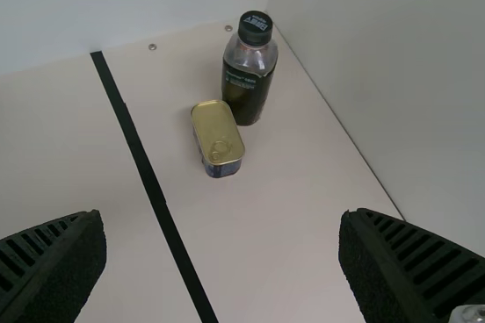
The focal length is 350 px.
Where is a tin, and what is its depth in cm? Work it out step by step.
Position in the image: (218, 138)
Opposite edges: (208, 101), (229, 174)
Apparent size = sqrt((229 - 208)^2 + (174 - 101)^2) = 76 px
True size ≈ 10.7 cm
Distance = focal length * true size / apparent size = 350 * 10.7 / 76 = 49.3 cm
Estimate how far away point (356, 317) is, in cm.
43.4
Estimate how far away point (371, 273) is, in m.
0.089
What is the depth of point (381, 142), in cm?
49.3
